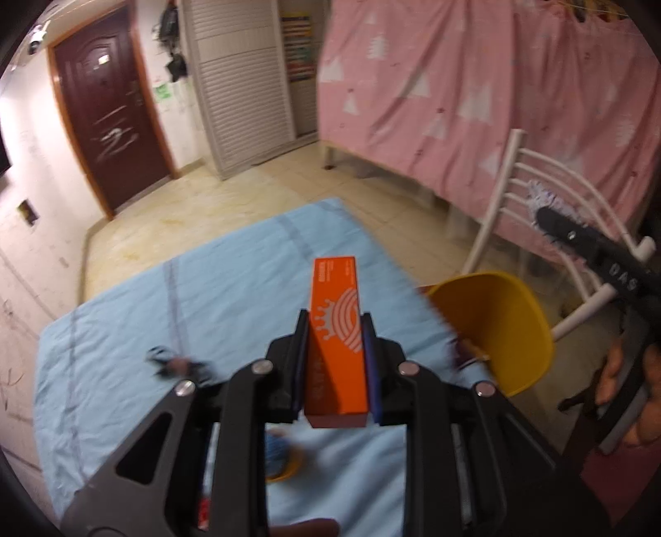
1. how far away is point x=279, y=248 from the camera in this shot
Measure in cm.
29.1
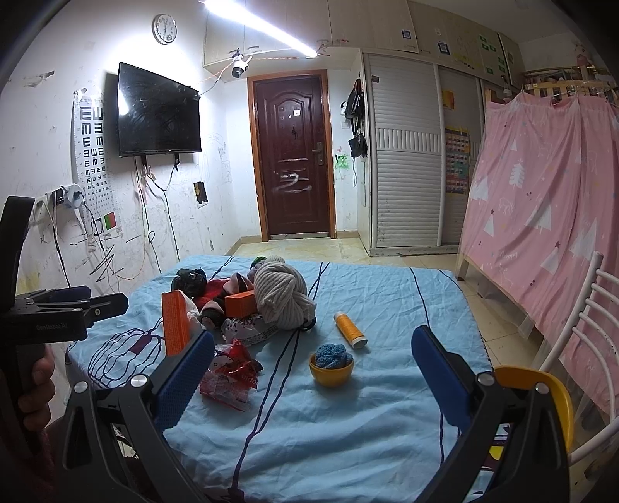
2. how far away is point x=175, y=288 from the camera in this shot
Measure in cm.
31.2
